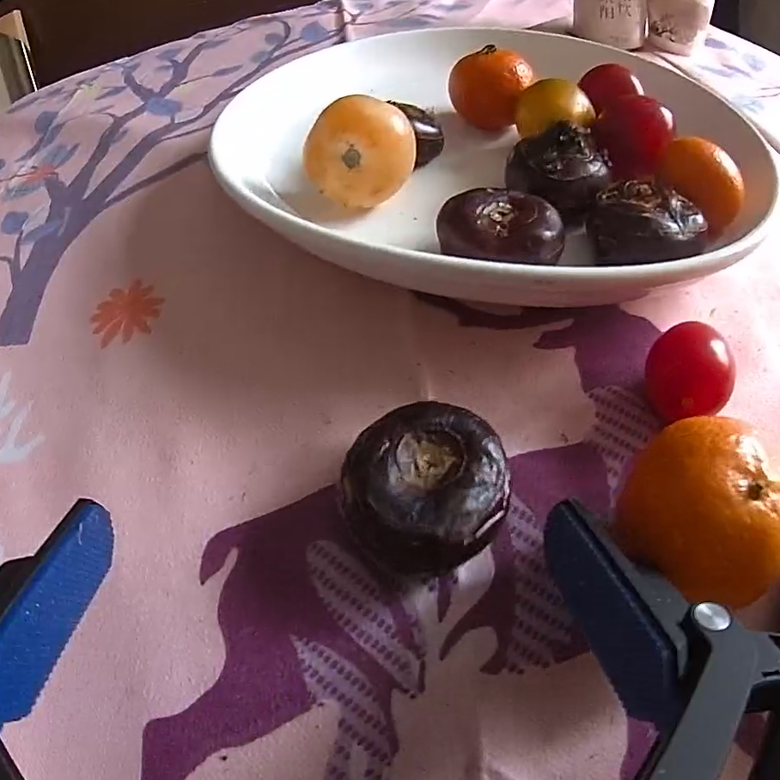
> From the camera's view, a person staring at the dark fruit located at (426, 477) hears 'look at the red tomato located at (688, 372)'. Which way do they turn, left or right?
Right.
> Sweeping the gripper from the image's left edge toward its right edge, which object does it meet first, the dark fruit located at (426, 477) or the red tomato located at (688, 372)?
The dark fruit.
